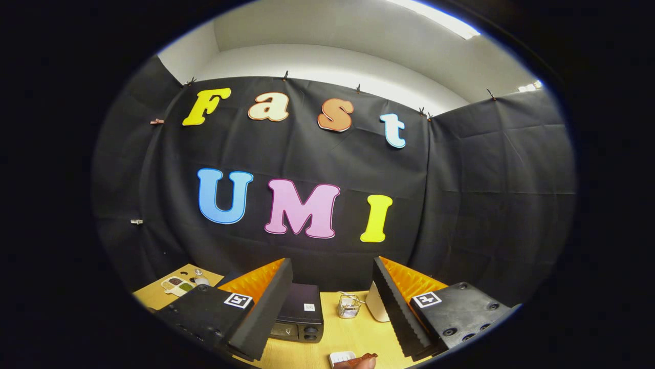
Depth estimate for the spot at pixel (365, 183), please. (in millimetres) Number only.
878

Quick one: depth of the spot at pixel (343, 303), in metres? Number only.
0.509

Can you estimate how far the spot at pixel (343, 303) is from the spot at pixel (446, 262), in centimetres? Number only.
72.6

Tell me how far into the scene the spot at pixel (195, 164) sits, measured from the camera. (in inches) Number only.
26.9

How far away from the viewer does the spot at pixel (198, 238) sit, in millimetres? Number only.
665

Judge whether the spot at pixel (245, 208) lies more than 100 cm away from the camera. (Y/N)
N

